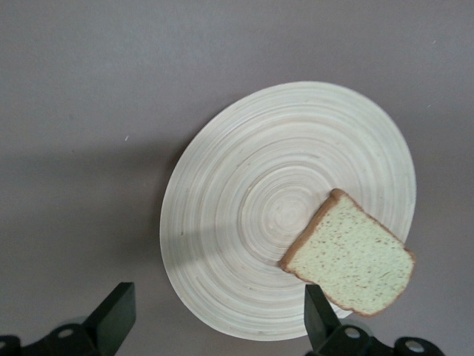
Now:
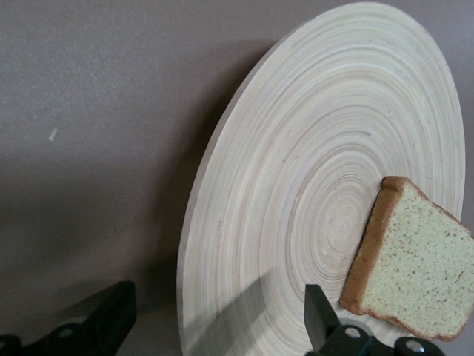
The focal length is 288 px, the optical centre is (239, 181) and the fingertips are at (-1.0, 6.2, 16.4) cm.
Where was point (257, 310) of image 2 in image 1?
[211, 243]
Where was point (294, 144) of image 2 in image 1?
[246, 157]
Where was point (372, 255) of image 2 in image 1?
[304, 237]
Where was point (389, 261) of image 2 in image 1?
[318, 245]
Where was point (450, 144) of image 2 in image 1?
[401, 174]
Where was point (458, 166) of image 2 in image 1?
[408, 193]
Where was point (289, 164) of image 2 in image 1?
[243, 167]
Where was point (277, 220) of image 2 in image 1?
[231, 198]
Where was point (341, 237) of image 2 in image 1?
[287, 221]
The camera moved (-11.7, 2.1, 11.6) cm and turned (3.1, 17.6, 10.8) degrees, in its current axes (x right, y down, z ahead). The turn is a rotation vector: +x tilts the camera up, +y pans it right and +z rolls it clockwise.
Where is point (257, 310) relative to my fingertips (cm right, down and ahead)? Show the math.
Match in image 1: (211, 243)
Lens distortion: small
With the camera's turn undone = (211, 243) rotated by (-3.1, -17.6, -10.8) degrees = (131, 278)
Disparity in x = 131 - 257 = -126 px
Pixels from centre = 131 - 239 = -108 px
Depth = (focal length * move right - pixels from centre * move ahead) / disparity = (288 * (-11.7) - (-108) * 11.6) / (-126) = (-3369.6 - (-1252.8)) / (-126) = -2116.8 / (-126) = 16.8 cm
Right of the camera = (x - centre x) * depth / focal length = (257 - 239) * 16.8 / 288 = 1.1 cm
Down from the camera = (y - centre y) * depth / focal length = (310 - 181) * 16.8 / 288 = 7.5 cm
From the fingertips = (right, down, depth) - fingertips = (1.1, 7.5, 16.8) - (-1.0, 6.2, 16.4) = (2.1, 1.3, 0.4) cm
Between the fingers? maybe
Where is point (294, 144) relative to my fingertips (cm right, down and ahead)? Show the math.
Match in image 1: (246, 157)
Lens distortion: small
With the camera's turn undone = (246, 157) rotated by (-3.1, -17.6, -10.8) degrees = (153, 180)
Disparity in x = 153 - 294 = -141 px
Pixels from centre = 153 - 239 = -86 px
Depth = (focal length * move right - pixels from centre * move ahead) / disparity = (288 * (-11.7) - (-86) * 11.6) / (-141) = (-3369.6 - (-997.6)) / (-141) = -2372 / (-141) = 16.8 cm
Right of the camera = (x - centre x) * depth / focal length = (294 - 239) * 16.8 / 288 = 3.2 cm
Down from the camera = (y - centre y) * depth / focal length = (144 - 181) * 16.8 / 288 = -2.2 cm
From the fingertips = (right, down, depth) - fingertips = (3.2, -2.2, 16.8) - (-1.0, 6.2, 16.4) = (4.2, -8.4, 0.4) cm
Between the fingers? no
